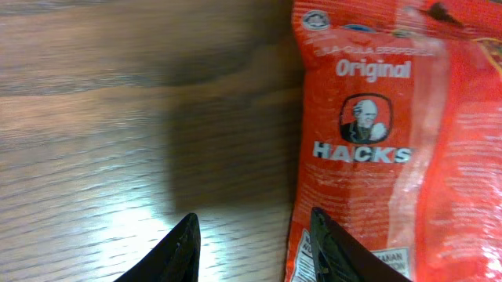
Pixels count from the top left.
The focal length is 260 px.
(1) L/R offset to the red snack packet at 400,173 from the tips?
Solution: 6.1 centimeters right.
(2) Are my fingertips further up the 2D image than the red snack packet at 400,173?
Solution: No.
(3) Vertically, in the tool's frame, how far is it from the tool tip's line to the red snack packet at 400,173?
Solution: 1.7 centimeters up.
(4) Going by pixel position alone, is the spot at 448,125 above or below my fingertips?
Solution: Above.
